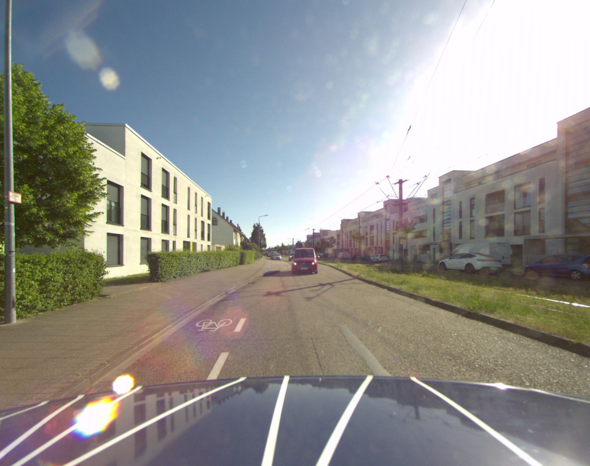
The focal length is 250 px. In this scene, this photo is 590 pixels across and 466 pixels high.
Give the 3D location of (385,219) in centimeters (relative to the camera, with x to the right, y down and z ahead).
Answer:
(2020, -283, 5658)

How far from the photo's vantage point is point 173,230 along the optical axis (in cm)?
2106

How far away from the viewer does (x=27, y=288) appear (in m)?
5.18

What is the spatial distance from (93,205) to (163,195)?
14.1 m

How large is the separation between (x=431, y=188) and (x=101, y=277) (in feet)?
155

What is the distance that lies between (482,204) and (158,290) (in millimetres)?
35924

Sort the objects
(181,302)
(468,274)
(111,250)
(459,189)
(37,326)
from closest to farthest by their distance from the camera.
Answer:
(37,326) < (181,302) < (111,250) < (468,274) < (459,189)

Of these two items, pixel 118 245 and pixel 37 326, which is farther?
pixel 118 245

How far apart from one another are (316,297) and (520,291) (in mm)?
7887

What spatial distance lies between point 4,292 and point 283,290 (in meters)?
8.25

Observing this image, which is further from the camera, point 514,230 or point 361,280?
point 514,230

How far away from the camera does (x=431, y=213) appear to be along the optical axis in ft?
134

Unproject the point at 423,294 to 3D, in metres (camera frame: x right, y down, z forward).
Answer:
(4.10, 1.98, 7.90)

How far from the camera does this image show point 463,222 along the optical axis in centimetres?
3426

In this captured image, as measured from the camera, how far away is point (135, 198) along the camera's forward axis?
15.6m

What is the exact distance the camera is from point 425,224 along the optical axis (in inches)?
1780

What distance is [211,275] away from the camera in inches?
627

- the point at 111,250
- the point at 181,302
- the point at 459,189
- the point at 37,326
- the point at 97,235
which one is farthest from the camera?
the point at 459,189

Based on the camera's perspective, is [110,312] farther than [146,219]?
No

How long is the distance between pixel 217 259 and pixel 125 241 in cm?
657

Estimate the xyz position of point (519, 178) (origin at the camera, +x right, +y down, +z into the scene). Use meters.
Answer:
(23.03, -5.44, 26.76)

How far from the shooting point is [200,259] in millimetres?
16229

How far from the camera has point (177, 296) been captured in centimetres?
866
